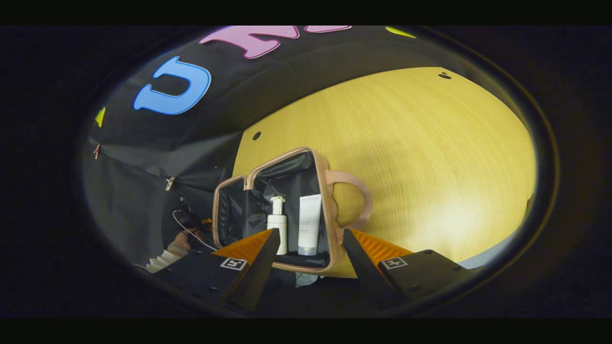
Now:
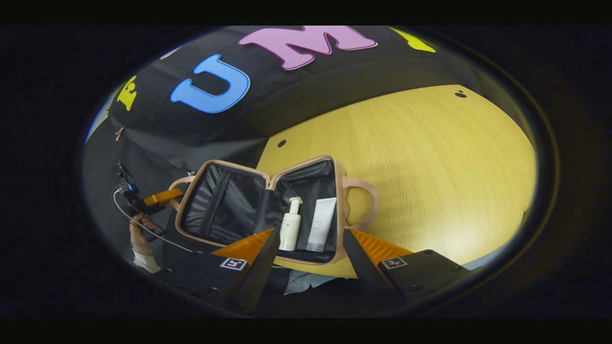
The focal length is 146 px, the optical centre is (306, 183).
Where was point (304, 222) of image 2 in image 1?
[291, 224]
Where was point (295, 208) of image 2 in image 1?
[278, 208]
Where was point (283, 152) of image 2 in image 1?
[259, 145]
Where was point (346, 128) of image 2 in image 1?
[323, 114]
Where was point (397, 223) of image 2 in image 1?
[394, 219]
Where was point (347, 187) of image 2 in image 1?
[331, 182]
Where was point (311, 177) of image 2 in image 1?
[290, 172]
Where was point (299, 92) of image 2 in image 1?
[268, 81]
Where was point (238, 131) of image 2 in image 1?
[210, 130]
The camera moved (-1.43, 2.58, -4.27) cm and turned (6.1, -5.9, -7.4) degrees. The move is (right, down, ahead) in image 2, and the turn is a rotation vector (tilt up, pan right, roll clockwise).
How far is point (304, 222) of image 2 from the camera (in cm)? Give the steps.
Match in image 1: (291, 224)
Lens distortion: too large to triangulate
Depth by eye ≈ 37.6 cm
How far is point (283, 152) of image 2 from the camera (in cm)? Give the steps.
Match in image 1: (259, 145)
Lens distortion: too large to triangulate
Depth by eye ≈ 60.6 cm
